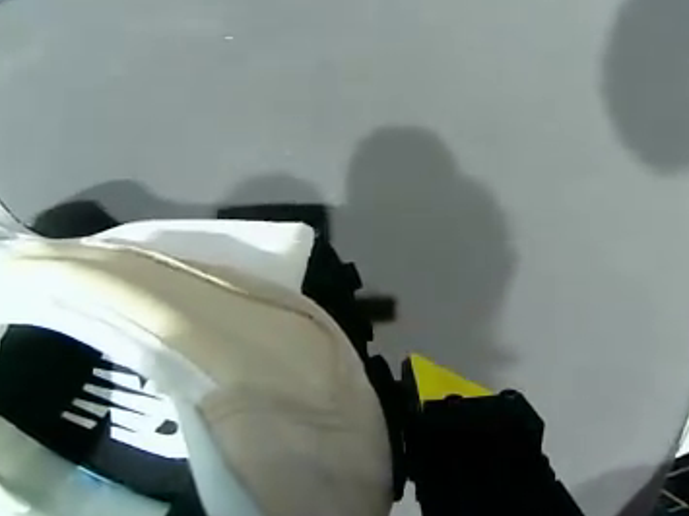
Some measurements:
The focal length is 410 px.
**Question:** Distance of the surface at 622,472 from the lens?
**Answer:** 0.285 m

**Question:** The surface at 579,466 and the surface at 482,68: which one is nearer to the camera?
**Answer:** The surface at 482,68

**Question:** Is the surface at 317,4 more than 0.5 m from where the picture was taken?
**Answer:** No

**Question:** Estimate how far the surface at 664,270 lies from the surface at 579,466 in the physical scene.
**Answer:** 0.184 m

**Question:** How far from the camera would you say the surface at 684,41 is?
**Answer:** 0.227 m

